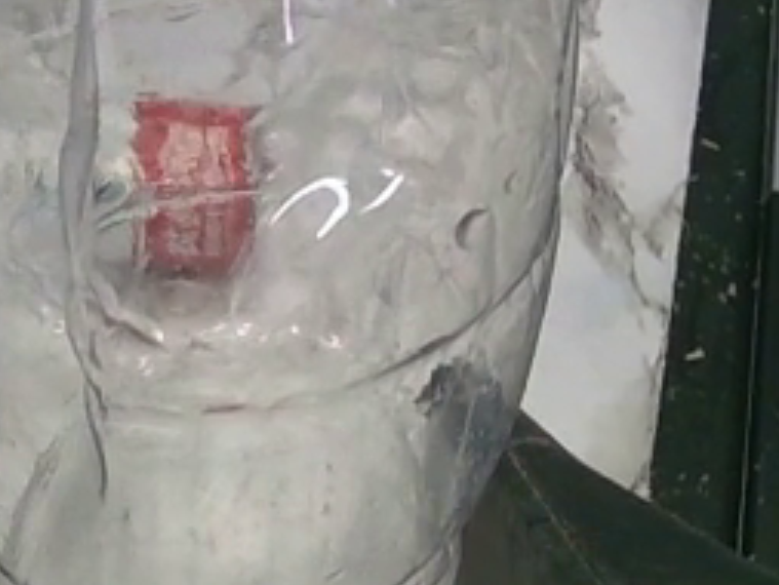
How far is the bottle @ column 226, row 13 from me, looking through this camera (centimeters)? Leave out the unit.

7.6

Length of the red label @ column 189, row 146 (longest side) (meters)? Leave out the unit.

0.011

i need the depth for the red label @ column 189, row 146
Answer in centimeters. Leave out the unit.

7.8

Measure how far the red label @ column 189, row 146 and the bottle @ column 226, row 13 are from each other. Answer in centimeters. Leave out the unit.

0.9

